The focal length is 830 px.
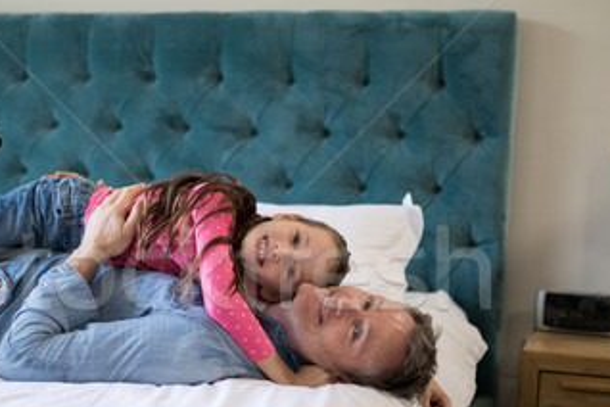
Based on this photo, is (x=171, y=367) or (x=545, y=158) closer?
(x=171, y=367)

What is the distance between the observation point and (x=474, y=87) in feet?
8.21

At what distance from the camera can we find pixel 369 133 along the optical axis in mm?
2566

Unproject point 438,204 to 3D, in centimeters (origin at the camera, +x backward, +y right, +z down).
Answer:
(-252, 39, 1)

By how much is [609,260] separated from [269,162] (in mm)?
1059

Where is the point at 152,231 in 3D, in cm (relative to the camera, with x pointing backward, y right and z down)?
(-161, -30, 5)

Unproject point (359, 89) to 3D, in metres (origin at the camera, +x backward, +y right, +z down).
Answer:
(-2.58, 0.16, -0.34)

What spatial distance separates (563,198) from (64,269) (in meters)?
1.64

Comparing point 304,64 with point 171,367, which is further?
point 304,64

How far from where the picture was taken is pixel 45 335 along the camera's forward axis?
1347 mm

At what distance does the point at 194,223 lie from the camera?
1.61 meters

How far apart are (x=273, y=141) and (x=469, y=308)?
779 millimetres

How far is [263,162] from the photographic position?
102 inches

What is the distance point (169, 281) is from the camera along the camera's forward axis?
160cm

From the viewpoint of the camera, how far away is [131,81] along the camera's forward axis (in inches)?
107

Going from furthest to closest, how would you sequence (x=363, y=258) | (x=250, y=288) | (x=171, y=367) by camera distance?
1. (x=363, y=258)
2. (x=250, y=288)
3. (x=171, y=367)

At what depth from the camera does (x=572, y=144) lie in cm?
258

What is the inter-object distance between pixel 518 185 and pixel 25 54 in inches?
65.9

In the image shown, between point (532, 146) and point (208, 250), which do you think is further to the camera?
point (532, 146)

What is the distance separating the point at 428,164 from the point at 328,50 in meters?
0.46

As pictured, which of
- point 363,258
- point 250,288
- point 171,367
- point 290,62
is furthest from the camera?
point 290,62

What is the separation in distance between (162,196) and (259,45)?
1105 mm

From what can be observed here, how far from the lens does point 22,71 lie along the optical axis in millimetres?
2795
